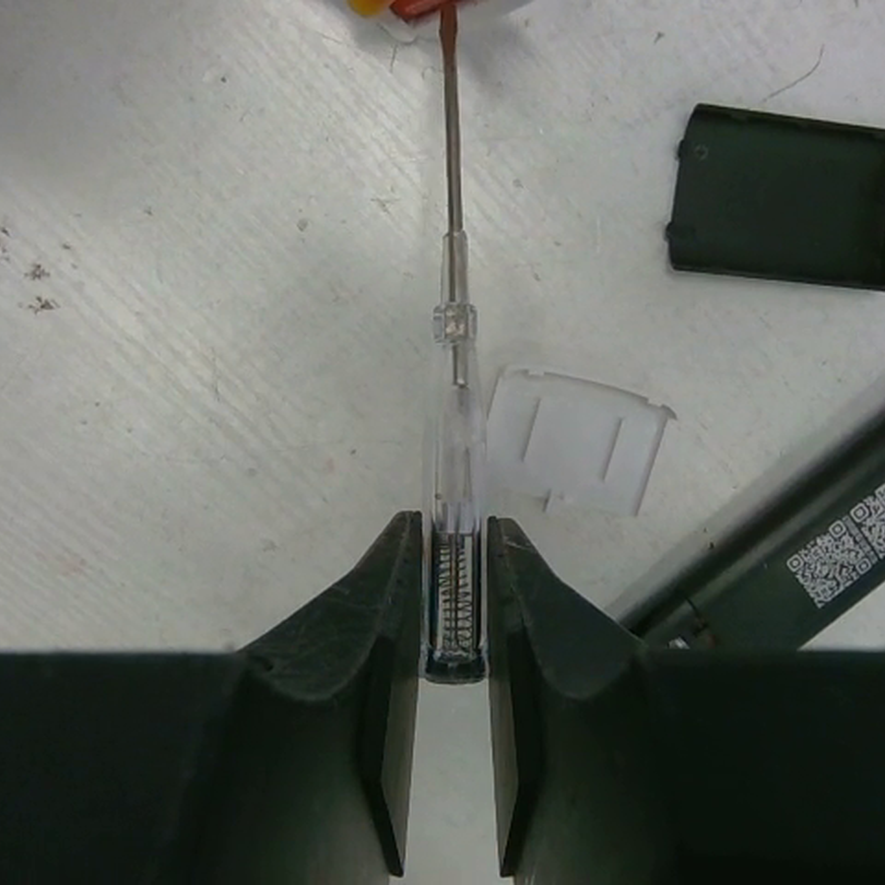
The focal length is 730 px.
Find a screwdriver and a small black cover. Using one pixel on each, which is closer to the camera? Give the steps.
Screwdriver: at (454, 533), depth ~ 13.4 cm
Small black cover: at (786, 198), depth ~ 18.5 cm
Depths: 13.4 < 18.5
Closer: screwdriver
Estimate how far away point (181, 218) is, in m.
0.174
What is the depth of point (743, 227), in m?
0.186
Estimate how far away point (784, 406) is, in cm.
20.2
